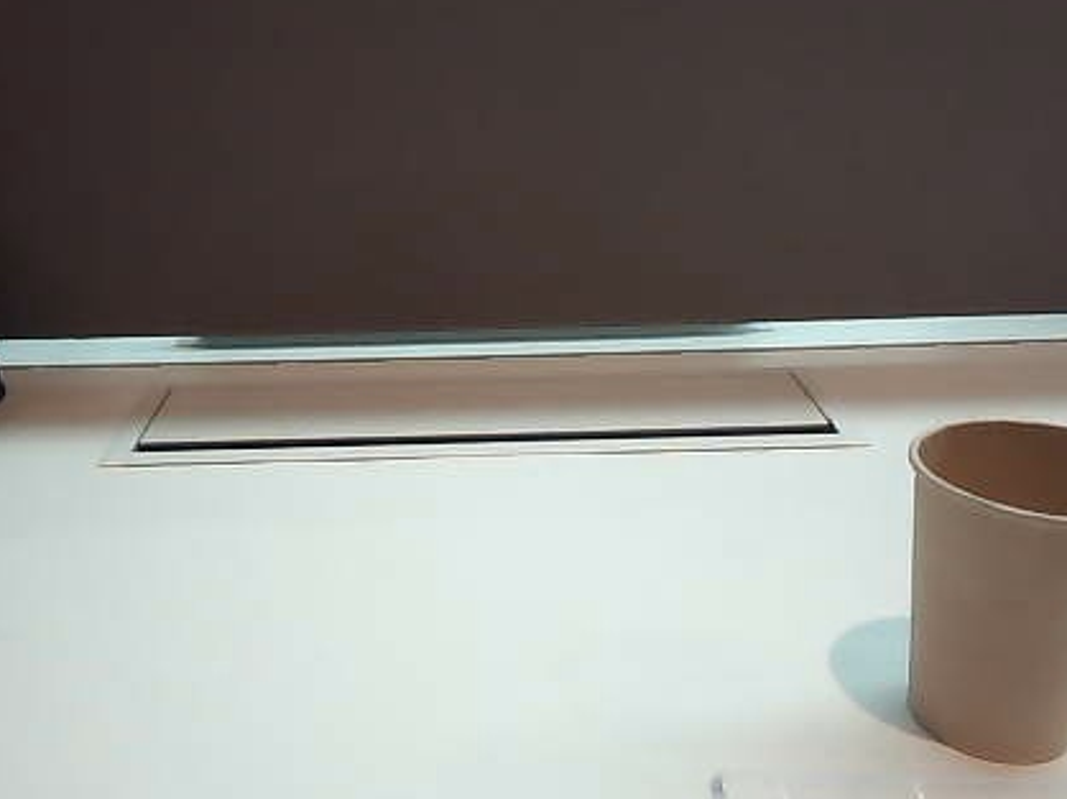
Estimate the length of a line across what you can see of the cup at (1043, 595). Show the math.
True span ~ 10.9 cm
Edge pixels: (1042, 759), (1045, 425)
Span in the image = sqrt((1045 - 1042)**2 + (759 - 425)**2) = 334 px
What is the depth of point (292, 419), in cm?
64.1
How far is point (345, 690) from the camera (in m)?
0.41
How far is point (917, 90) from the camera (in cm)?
65.8
